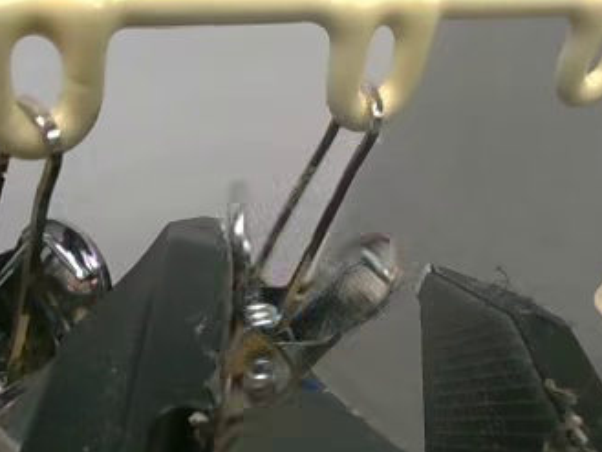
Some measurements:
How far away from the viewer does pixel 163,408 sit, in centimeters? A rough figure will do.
Around 6 centimeters.
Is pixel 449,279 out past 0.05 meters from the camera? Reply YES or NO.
YES
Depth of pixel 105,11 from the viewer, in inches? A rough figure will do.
Approximately 4 inches.
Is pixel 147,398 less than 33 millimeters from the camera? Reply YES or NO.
NO
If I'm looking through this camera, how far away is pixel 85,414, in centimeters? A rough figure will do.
About 6 centimeters.
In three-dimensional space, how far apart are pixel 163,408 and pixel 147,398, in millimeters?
About 2 millimeters, straight-line.
